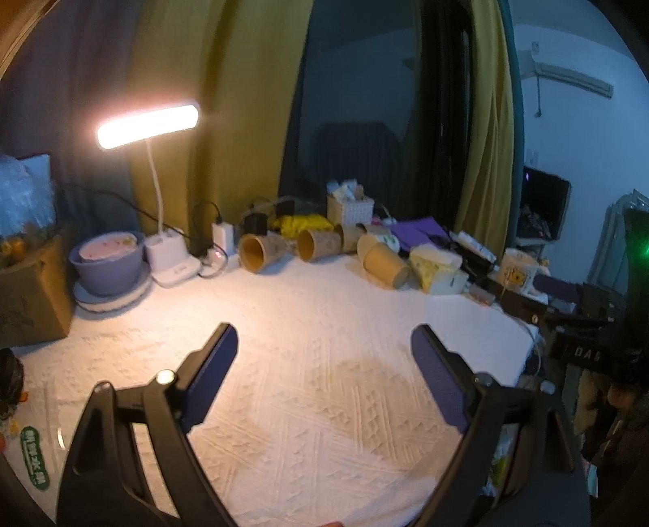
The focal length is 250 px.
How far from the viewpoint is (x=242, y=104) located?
16.19 inches

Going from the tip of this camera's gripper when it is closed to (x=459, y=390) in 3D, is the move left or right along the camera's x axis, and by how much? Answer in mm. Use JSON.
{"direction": "right", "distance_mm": 47}

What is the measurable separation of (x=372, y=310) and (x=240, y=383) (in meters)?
0.241

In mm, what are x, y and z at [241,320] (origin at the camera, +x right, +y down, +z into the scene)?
(-122, 87, 349)

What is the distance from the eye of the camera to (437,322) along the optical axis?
37.5 cm

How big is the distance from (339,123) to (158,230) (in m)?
0.603

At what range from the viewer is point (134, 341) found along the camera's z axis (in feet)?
0.855

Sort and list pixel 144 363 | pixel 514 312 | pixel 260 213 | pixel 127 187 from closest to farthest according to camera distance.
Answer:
pixel 144 363 < pixel 127 187 < pixel 514 312 < pixel 260 213

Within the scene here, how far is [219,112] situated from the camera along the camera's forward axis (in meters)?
0.395

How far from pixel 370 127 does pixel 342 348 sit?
79.4 centimetres

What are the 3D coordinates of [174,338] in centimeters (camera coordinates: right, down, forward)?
(-20.7, 10.6, 28.9)

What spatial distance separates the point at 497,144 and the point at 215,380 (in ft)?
4.426

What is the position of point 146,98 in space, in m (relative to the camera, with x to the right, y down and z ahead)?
(-0.307, -0.285, 0.275)

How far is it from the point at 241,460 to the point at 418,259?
462mm

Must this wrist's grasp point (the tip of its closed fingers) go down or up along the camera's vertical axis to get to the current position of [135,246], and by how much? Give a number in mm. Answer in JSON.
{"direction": "up", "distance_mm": 62}

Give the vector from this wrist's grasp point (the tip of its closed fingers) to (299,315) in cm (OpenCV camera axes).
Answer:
(-3.7, 4.7, 24.8)

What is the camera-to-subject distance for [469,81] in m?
0.813

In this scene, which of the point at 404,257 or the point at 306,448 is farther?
the point at 404,257

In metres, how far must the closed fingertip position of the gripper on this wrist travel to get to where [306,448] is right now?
0.152

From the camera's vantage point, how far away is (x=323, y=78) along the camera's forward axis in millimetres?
577

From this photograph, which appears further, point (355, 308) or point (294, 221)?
point (294, 221)

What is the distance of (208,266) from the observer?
482 millimetres

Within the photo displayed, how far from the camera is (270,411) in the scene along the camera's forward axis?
0.220 metres

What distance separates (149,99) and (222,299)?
1.270 ft

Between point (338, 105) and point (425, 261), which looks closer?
point (425, 261)

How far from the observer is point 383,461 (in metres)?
0.173

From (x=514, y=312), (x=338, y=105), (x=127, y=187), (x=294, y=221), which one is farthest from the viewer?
(x=338, y=105)
